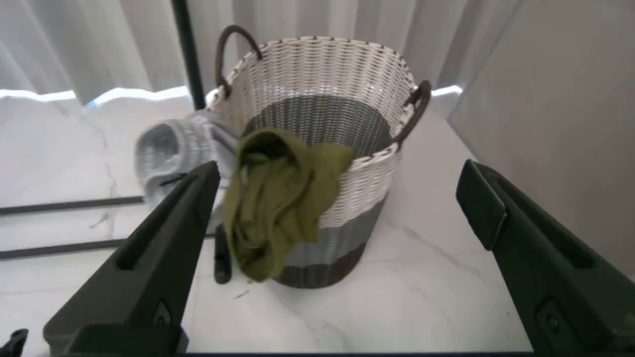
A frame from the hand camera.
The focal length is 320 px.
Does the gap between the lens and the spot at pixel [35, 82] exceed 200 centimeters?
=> no
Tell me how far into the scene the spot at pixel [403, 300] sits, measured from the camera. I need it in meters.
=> about 0.783 meters
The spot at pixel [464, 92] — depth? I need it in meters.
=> about 1.242 meters
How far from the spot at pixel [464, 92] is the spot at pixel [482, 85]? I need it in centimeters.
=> about 9.0 centimeters
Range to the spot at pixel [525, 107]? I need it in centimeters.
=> about 97.9 centimeters
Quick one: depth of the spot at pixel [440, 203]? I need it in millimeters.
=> about 1010 millimeters
